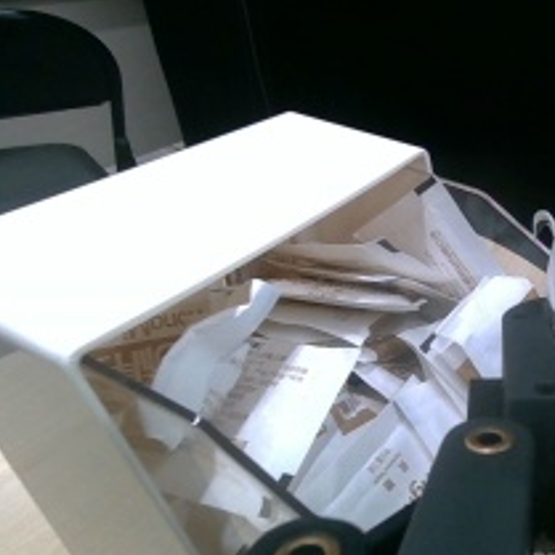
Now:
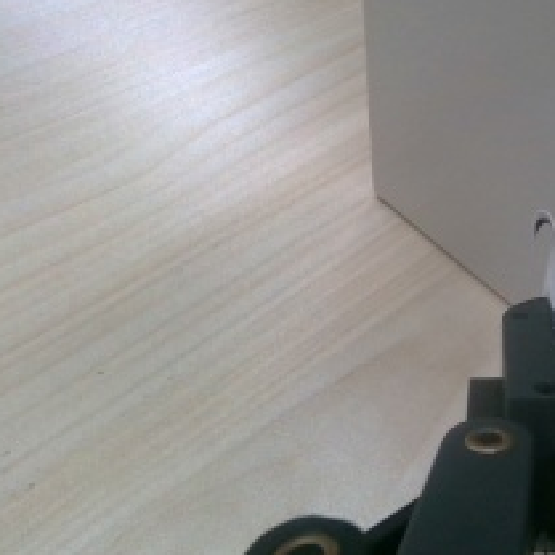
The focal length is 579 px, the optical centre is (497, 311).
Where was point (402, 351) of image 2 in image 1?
out of view
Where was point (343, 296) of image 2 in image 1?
out of view
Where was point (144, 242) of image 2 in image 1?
out of view
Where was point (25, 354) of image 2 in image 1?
out of view
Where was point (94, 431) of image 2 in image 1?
out of view
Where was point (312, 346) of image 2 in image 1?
out of view
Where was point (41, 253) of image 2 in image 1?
out of view
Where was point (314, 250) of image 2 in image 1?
out of view
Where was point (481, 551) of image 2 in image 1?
on the gripper
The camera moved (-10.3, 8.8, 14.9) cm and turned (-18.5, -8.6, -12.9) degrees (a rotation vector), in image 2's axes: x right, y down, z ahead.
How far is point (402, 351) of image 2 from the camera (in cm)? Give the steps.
Match in image 1: out of view, so can't triangulate
Depth ~ 16.6 cm
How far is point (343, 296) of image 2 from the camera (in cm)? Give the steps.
Match in image 1: out of view, so can't triangulate
Depth ~ 17.3 cm
